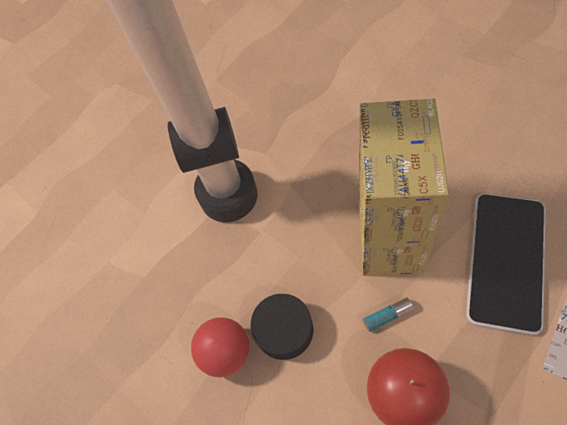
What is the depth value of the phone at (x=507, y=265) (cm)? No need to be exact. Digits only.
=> 55
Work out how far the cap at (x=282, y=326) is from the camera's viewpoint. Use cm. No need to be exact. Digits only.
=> 53
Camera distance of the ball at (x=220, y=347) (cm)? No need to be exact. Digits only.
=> 50
